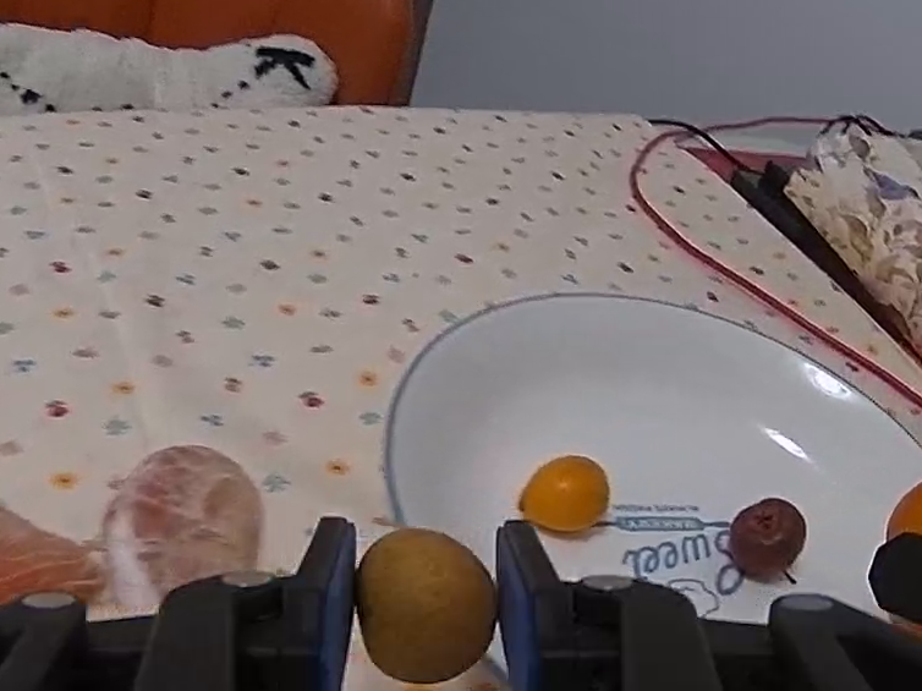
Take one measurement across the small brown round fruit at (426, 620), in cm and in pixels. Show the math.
Actual size ~ 2.5 cm
Endpoints: (426, 530), (426, 684)
Size in pixels = 684 - 530 = 154 px
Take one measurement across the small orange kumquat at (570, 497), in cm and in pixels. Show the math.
Actual size ~ 2.7 cm
Endpoints: (532, 472), (604, 519)
Size in pixels = sqrt((604 - 532)**2 + (519 - 472)**2) = 86 px
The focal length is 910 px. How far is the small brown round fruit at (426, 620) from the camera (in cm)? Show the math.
Distance from the camera = focal length * actual size / size in pixels = 910 * 2.5 / 154 = 14.8 cm
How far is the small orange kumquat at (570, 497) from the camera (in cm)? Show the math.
Distance from the camera = focal length * actual size / size in pixels = 910 * 2.7 / 86 = 28.6 cm
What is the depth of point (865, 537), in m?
0.296
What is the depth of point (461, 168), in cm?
50.4
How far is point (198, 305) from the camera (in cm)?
35.0
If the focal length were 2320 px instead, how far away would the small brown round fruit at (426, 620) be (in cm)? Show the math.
Distance from the camera = focal length * actual size / size in pixels = 2320 * 2.5 / 154 = 37.7 cm
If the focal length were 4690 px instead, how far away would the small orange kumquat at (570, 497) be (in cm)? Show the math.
Distance from the camera = focal length * actual size / size in pixels = 4690 * 2.7 / 86 = 147.2 cm
